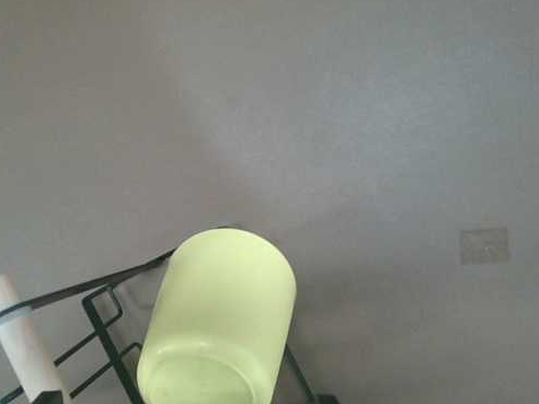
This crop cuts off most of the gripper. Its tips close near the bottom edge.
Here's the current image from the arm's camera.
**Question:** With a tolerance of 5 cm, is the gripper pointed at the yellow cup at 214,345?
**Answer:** yes

